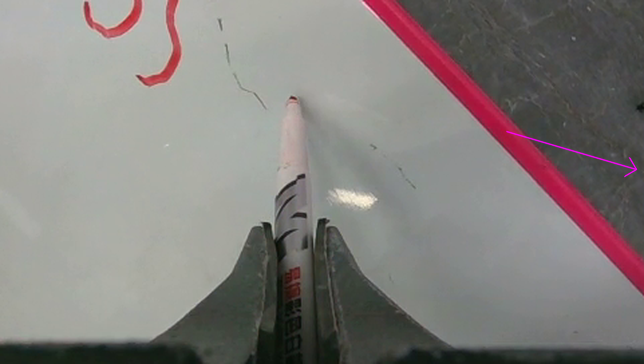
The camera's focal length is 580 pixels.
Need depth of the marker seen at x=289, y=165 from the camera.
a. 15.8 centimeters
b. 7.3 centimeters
a. 15.8 centimeters
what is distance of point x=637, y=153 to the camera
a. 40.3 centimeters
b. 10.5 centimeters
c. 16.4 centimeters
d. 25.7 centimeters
a. 40.3 centimeters
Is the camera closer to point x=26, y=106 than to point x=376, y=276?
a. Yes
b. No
b. No
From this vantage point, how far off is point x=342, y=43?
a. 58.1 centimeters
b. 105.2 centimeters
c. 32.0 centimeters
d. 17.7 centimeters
d. 17.7 centimeters
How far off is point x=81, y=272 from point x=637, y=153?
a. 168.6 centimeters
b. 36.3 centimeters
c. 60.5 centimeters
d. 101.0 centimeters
b. 36.3 centimeters
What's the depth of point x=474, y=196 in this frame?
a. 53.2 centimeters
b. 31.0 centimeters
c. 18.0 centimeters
c. 18.0 centimeters
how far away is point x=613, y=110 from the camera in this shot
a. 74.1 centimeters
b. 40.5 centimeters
b. 40.5 centimeters
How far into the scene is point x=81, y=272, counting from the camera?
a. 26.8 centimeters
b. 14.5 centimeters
a. 26.8 centimeters
